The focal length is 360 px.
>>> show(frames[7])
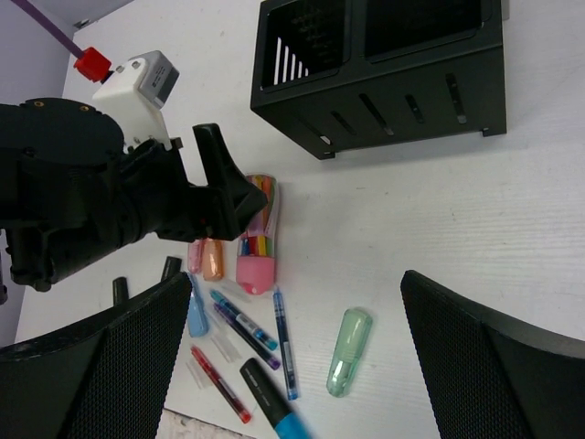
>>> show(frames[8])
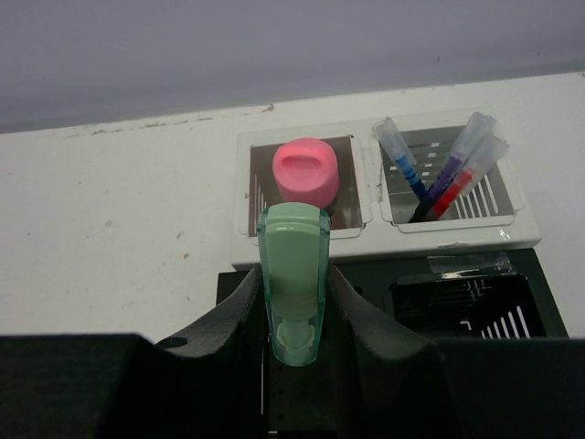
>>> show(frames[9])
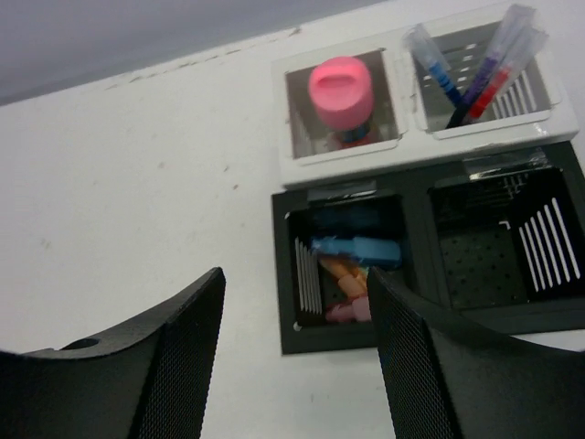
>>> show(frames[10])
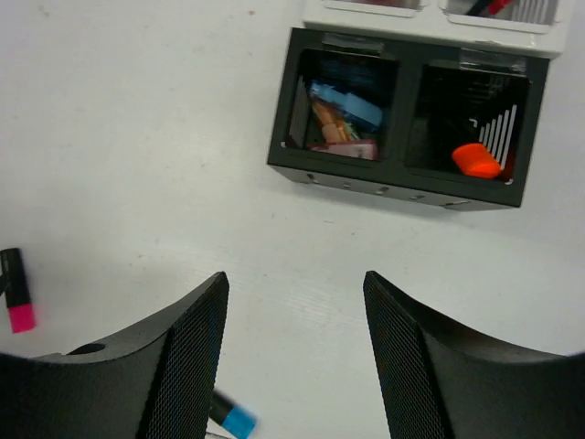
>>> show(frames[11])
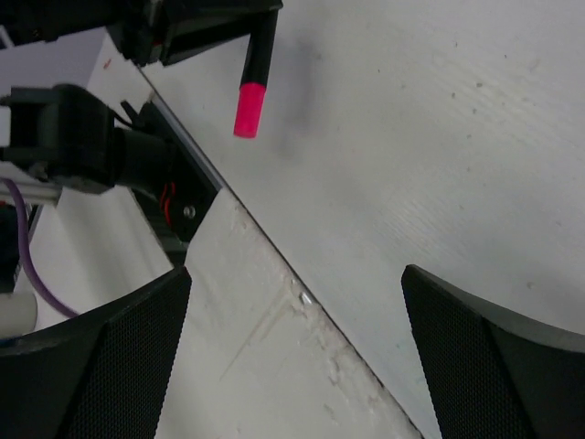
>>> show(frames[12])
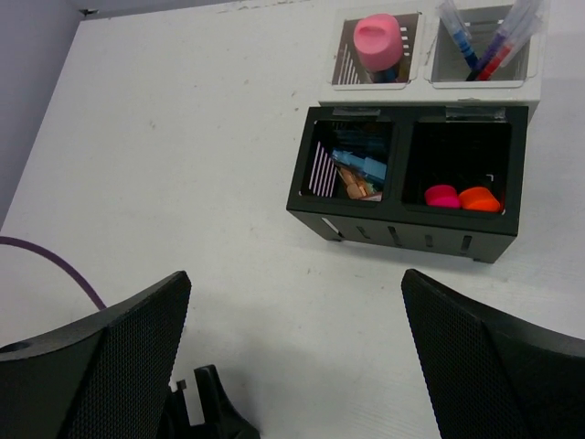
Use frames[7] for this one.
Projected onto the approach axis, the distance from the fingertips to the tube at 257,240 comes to 0.157m.
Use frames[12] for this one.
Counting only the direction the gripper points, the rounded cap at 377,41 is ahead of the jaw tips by 0.248m.
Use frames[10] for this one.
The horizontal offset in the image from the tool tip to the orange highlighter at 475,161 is 0.137m to the right.
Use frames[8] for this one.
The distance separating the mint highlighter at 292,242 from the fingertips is 0.032m.
